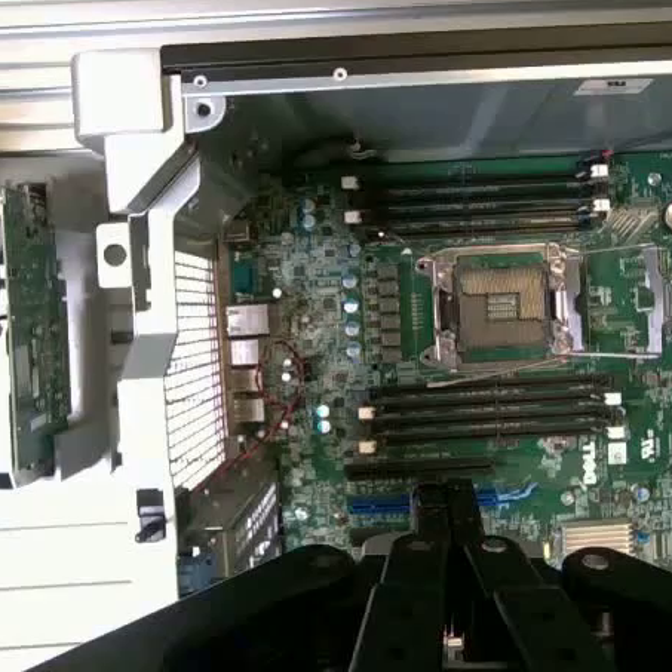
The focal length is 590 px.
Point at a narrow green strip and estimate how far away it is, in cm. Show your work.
Location: (34, 324)
Edge pixels: (31, 184), (43, 475)
Size in the image = sqrt((43 - 31)^2 + (475 - 184)^2) = 291 px
Real size ≈ 16.3 cm
Distance from the camera = focal length * real size / size in the image = 590 * 16.3 / 291 = 33.0 cm
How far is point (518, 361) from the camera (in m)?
0.357
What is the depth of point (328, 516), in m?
0.361
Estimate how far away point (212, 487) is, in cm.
29.4
